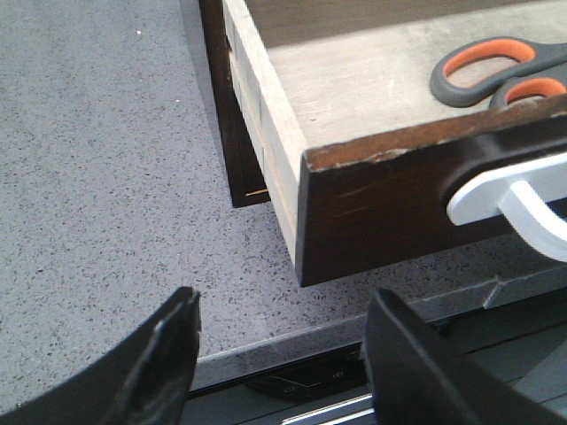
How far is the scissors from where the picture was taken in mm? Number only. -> 271
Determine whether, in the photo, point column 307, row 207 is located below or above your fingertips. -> above
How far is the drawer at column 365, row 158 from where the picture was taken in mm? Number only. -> 134
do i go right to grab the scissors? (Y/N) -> Y
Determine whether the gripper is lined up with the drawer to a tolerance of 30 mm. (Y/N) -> N
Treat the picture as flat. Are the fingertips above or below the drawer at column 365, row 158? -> below
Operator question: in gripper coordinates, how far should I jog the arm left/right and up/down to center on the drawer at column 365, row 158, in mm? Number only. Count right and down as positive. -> 26, -35
